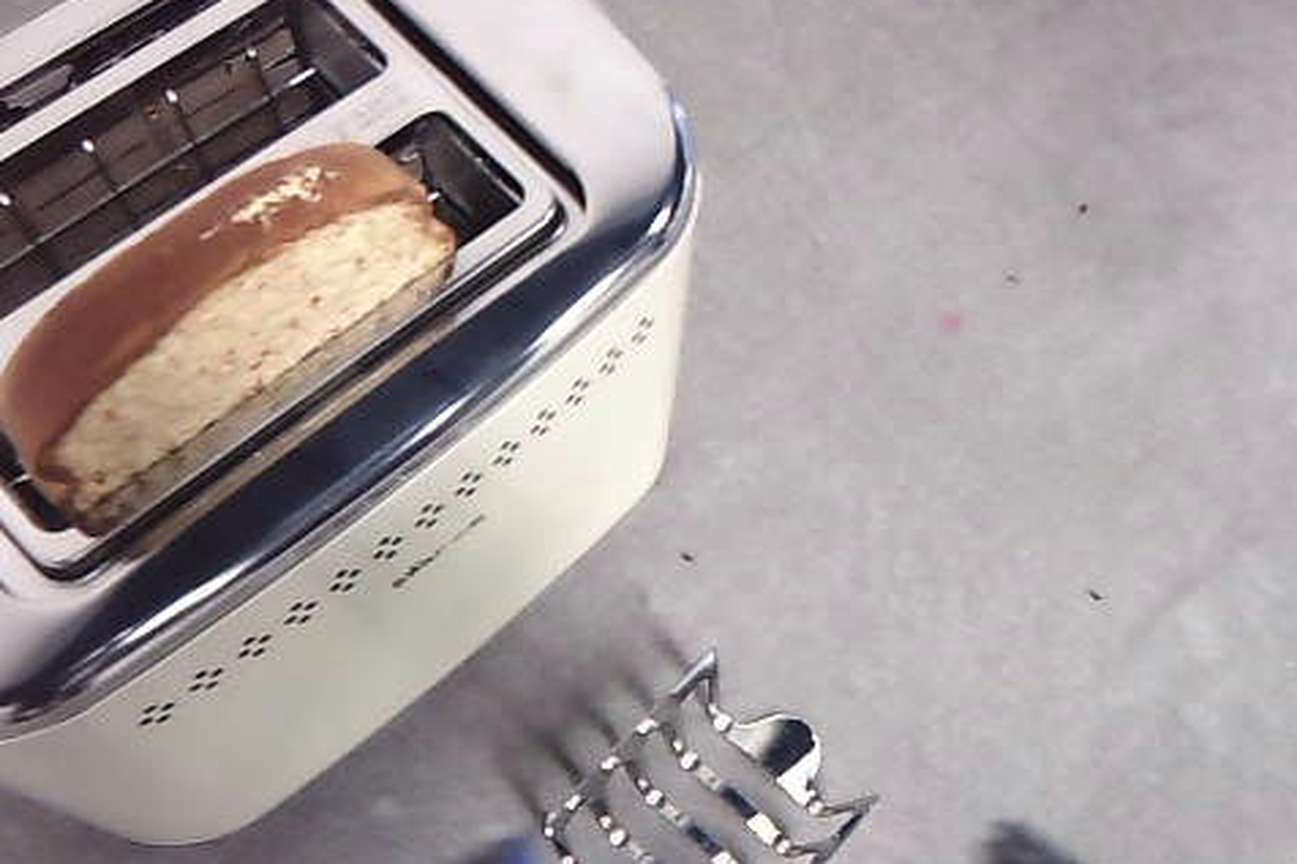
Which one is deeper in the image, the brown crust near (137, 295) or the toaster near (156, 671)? the toaster
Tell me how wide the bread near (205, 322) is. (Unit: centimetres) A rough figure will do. 5 cm
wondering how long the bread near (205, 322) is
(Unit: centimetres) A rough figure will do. 10 cm
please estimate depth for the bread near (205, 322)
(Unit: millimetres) 253 mm
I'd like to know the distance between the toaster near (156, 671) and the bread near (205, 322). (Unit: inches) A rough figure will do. 3 in
